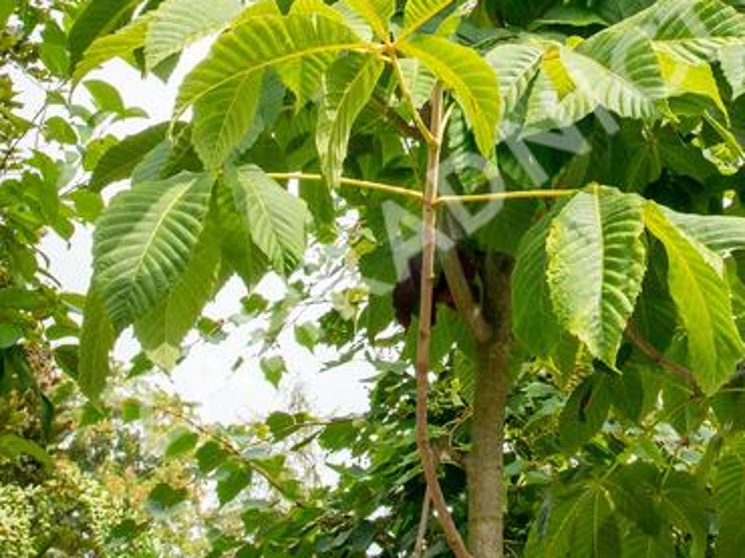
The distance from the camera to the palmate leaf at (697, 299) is 1.71 metres.
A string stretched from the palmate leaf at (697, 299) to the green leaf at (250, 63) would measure 0.53 metres.
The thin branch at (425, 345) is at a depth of 1.67 metres.
